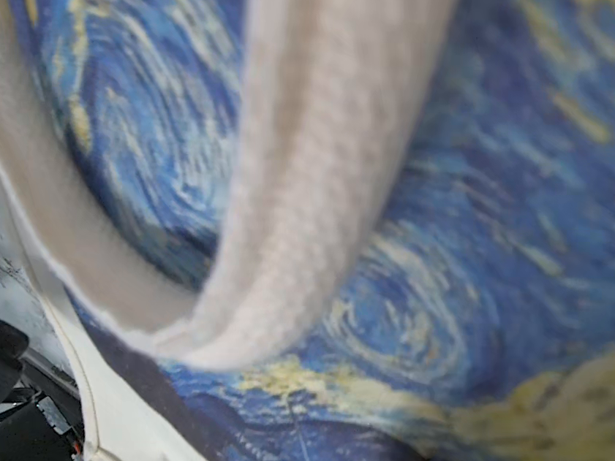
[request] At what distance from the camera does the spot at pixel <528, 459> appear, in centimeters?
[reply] 7.3 centimeters
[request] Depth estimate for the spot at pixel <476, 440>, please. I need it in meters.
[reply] 0.080 meters
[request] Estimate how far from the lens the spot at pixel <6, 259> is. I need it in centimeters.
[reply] 40.4 centimeters
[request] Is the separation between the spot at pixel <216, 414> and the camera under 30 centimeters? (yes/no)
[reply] Yes
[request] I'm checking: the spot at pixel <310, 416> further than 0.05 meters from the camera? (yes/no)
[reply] Yes
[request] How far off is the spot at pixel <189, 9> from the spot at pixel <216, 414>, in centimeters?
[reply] 11.0 centimeters
